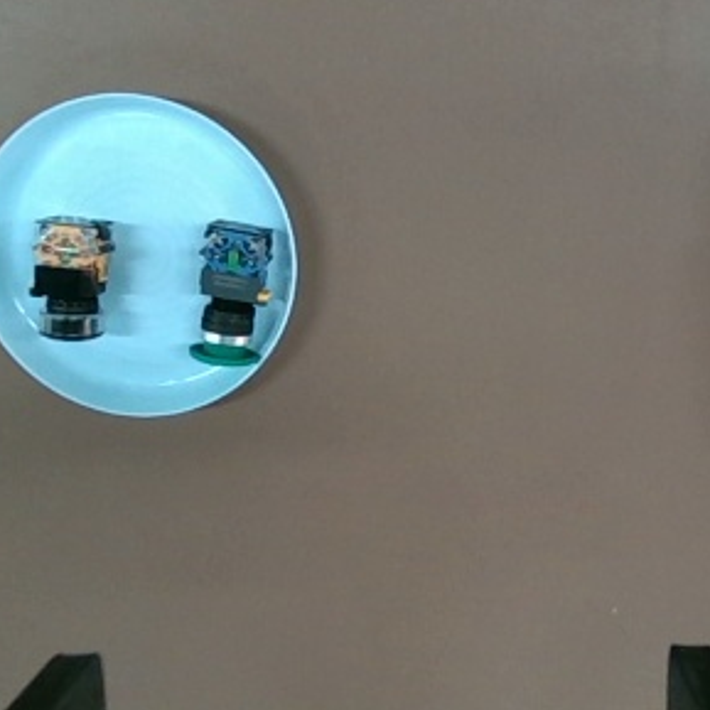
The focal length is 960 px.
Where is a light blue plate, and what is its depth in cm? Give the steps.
Pixel: (146, 163)
Opposite edges: (132, 94), (132, 413)
Size in pixels = 413 - 94 = 319 px
Actual size ≈ 18.3 cm
Depth = focal length * actual size / size in pixels = 960 * 18.3 / 319 = 55.1 cm
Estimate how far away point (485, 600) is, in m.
0.599
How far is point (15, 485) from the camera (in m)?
0.582
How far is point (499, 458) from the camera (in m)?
0.576
